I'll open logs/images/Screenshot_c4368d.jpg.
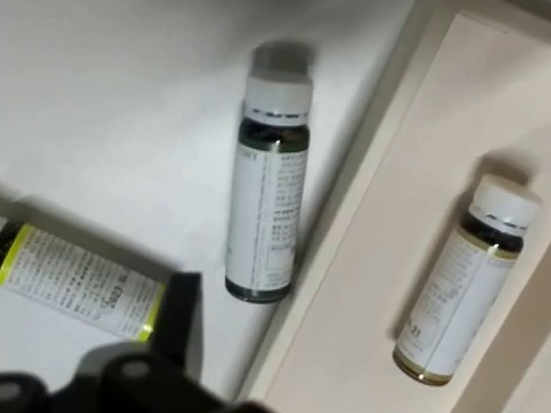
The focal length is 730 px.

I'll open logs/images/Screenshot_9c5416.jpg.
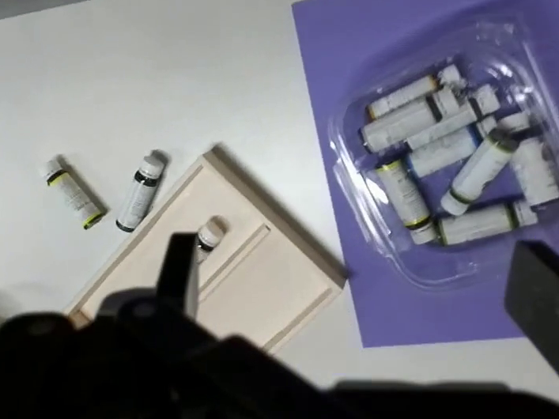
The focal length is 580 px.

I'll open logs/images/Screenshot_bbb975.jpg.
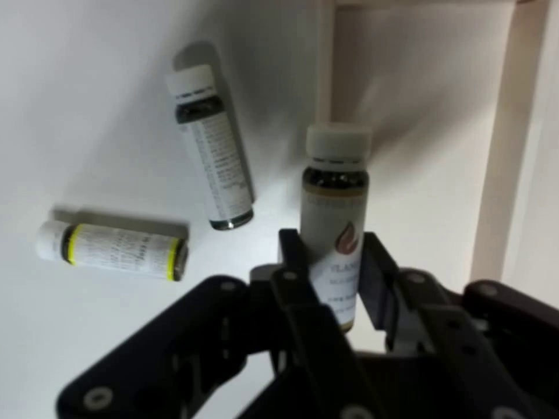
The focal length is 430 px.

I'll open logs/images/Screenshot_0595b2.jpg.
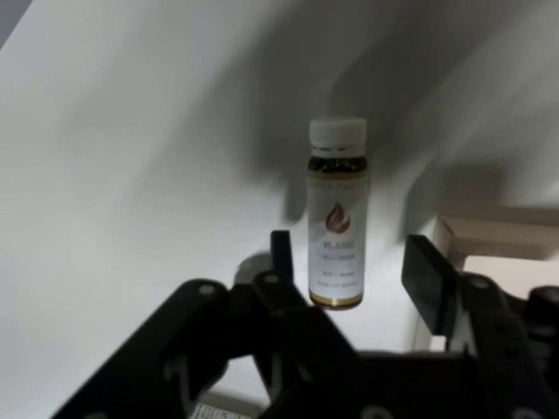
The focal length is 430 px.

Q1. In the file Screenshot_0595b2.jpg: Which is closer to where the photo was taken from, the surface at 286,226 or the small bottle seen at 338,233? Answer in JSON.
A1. {"estimate": "small bottle seen at 338,233"}

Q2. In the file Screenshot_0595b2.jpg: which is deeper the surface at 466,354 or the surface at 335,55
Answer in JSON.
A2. {"estimate": "surface at 335,55"}

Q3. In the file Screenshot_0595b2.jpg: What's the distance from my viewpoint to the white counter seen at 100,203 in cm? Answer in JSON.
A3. {"estimate_cm": 20.3}

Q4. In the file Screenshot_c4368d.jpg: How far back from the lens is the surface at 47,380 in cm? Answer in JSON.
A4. {"estimate_cm": 28.9}

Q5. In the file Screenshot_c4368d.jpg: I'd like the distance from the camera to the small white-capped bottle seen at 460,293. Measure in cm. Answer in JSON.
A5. {"estimate_cm": 25.5}

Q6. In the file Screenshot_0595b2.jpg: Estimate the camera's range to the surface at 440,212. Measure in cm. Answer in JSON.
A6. {"estimate_cm": 18.4}

